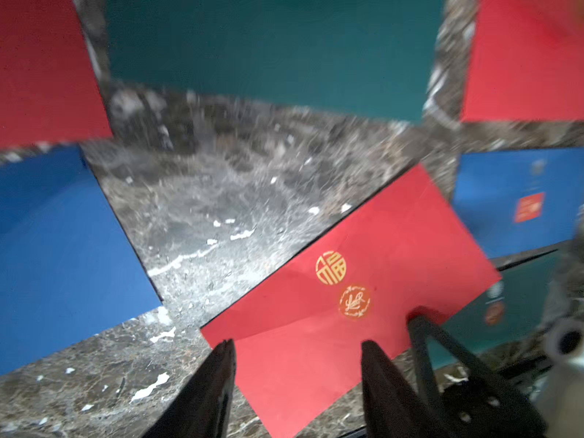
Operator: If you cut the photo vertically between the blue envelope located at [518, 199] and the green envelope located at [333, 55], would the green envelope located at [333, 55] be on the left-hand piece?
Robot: yes
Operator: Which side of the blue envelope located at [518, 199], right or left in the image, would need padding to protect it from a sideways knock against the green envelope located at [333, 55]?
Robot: left
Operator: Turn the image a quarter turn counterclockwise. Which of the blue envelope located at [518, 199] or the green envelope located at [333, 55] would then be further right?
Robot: the blue envelope
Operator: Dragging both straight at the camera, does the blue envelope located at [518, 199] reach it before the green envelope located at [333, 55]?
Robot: no
